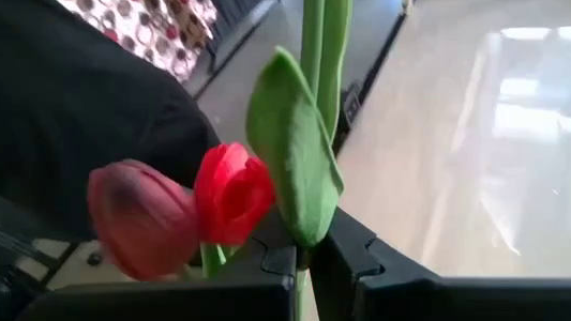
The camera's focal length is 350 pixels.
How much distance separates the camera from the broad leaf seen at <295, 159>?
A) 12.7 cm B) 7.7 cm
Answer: B
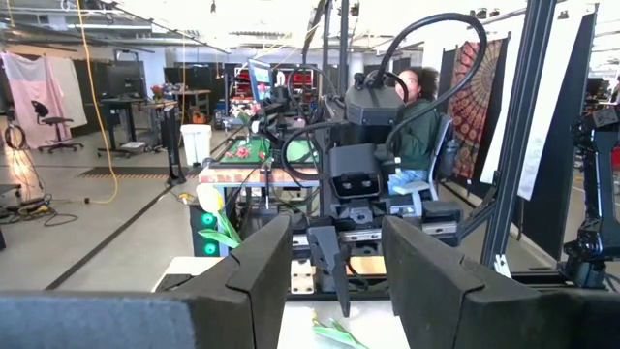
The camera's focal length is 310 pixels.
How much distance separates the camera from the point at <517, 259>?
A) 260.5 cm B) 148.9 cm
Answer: A
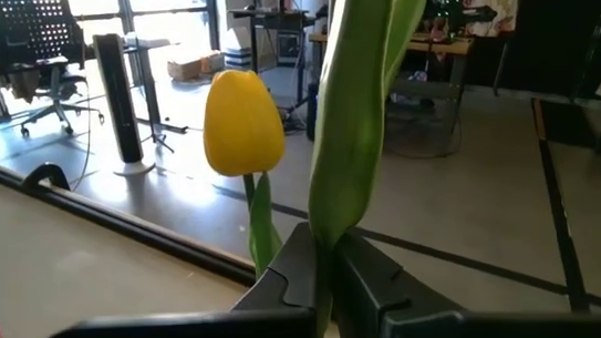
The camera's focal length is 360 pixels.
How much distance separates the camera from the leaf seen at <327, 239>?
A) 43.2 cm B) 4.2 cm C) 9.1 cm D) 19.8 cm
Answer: C
